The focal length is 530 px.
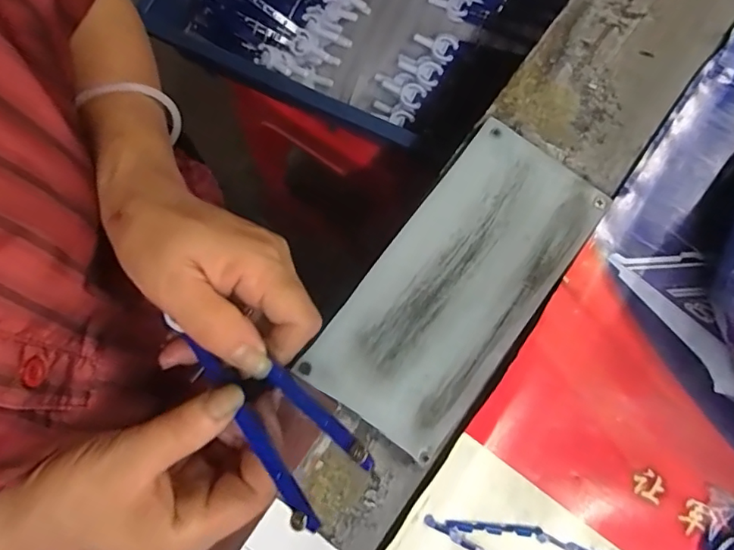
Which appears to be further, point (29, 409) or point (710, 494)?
point (710, 494)

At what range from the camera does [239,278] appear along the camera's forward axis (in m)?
0.251

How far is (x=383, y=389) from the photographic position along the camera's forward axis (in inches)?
12.02

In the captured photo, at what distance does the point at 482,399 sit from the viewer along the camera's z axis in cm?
30.8

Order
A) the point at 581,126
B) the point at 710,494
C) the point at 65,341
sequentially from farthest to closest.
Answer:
the point at 581,126 → the point at 710,494 → the point at 65,341

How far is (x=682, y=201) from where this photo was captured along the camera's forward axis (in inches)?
12.68

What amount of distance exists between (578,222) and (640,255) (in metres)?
0.043

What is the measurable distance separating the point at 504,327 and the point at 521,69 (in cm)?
17.8

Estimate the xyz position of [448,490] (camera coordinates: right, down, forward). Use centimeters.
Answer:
(4.5, 11.8, 30.0)

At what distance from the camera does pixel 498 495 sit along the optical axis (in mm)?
300

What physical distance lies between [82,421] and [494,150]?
0.279 meters

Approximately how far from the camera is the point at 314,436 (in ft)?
1.027

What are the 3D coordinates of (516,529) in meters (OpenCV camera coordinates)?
(0.082, 0.137, 0.296)

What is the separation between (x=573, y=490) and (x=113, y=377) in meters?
0.261

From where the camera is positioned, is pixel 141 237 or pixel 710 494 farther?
pixel 710 494

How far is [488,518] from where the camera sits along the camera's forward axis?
29.8 centimetres

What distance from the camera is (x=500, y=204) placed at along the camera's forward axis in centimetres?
32.4

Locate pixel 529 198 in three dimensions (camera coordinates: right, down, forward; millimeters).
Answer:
(102, -48, 323)

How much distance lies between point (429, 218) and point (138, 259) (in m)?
0.166

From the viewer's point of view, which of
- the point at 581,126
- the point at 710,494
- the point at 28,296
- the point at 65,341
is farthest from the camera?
the point at 581,126

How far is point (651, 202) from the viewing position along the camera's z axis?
1.062ft

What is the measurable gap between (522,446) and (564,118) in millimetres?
209

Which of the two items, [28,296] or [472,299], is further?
[472,299]
